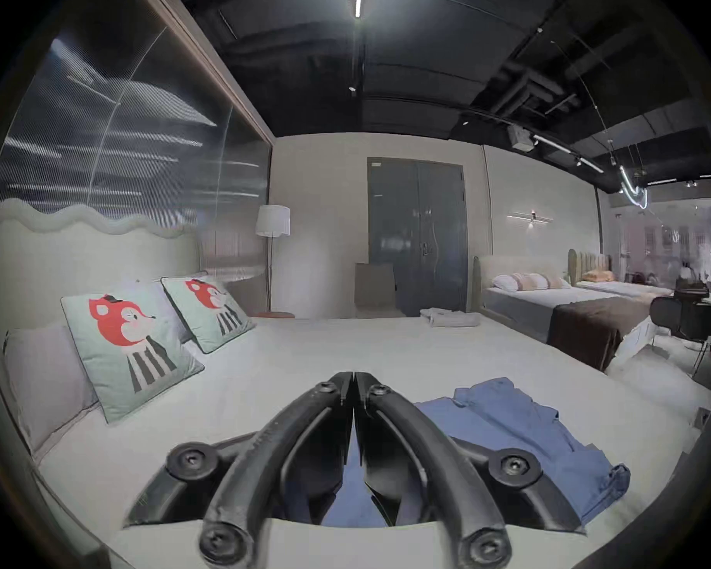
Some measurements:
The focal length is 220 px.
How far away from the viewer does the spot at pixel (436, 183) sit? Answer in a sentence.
The spot at pixel (436, 183) is at a depth of 2813mm.
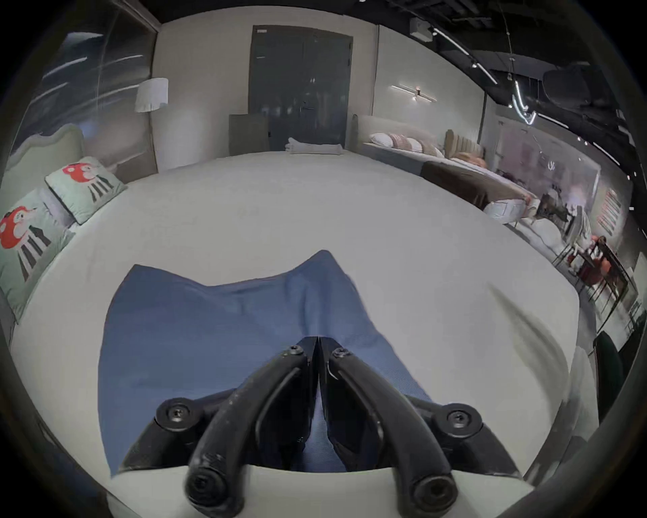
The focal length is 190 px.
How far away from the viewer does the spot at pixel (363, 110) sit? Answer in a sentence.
The spot at pixel (363, 110) is at a depth of 2388mm.
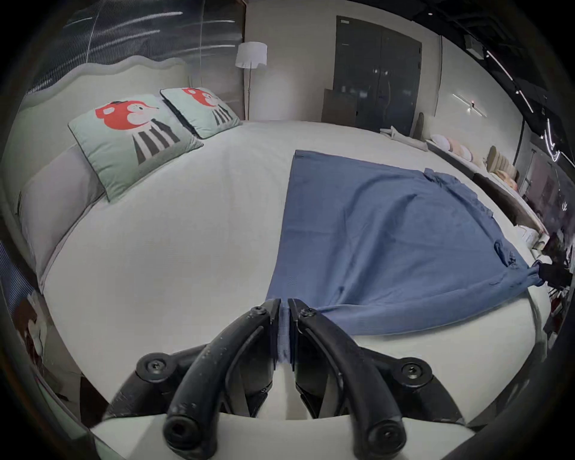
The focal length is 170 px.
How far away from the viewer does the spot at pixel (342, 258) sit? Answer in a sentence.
The spot at pixel (342, 258) is at a depth of 188mm.
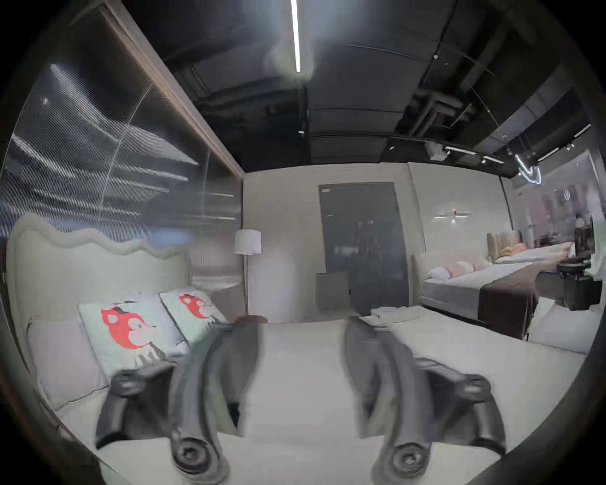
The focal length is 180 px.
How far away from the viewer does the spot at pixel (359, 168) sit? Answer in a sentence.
The spot at pixel (359, 168) is at a depth of 3106mm.
